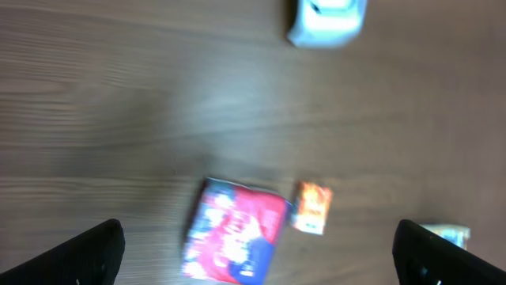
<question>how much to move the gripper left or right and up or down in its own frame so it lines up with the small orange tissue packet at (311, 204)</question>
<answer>Right 9.1 centimeters, then down 19.2 centimeters</answer>
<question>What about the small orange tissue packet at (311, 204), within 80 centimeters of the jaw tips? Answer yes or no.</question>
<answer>Yes</answer>
